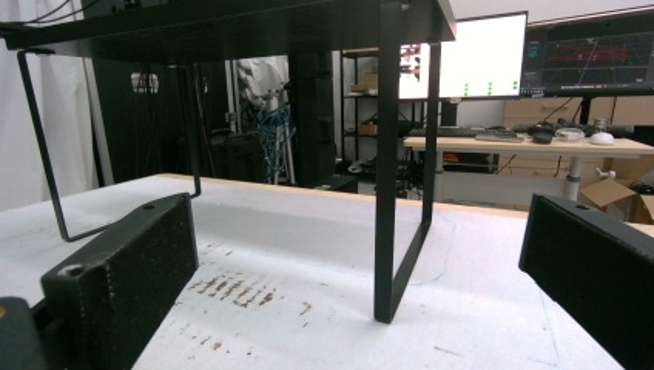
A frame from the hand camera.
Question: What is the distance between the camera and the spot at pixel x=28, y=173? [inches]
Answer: 57.5 in

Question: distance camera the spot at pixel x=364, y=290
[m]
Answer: 0.266 m

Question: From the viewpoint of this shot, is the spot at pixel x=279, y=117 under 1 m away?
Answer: no

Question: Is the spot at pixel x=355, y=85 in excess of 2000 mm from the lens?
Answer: yes

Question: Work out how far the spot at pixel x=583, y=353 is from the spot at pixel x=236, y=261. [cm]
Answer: 26.9 cm

